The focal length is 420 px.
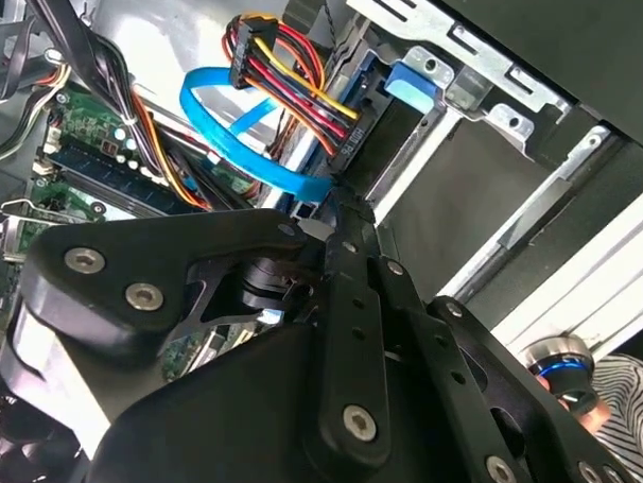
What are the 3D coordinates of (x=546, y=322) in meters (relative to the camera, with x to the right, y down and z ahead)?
(0.217, 0.078, 0.406)

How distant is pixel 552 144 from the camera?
13.9 cm

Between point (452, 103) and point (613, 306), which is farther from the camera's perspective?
point (613, 306)

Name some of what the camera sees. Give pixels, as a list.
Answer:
- blue data cable (243,147)

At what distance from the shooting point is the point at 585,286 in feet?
1.251

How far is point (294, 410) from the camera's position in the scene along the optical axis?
68mm

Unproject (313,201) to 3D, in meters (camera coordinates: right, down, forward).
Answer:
(-0.003, -0.015, 0.159)

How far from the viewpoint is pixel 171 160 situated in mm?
253

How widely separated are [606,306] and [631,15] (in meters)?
0.355

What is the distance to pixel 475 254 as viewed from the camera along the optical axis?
0.164m

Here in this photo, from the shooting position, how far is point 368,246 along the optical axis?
0.432 ft

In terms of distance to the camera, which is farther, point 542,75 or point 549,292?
point 549,292

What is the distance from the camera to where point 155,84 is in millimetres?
292

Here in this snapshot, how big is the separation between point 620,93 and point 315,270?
10.4 cm

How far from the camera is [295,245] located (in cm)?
11.0

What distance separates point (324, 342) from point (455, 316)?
0.171ft

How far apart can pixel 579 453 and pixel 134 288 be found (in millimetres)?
90

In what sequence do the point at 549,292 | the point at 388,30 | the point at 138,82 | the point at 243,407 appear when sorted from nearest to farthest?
the point at 243,407
the point at 388,30
the point at 138,82
the point at 549,292
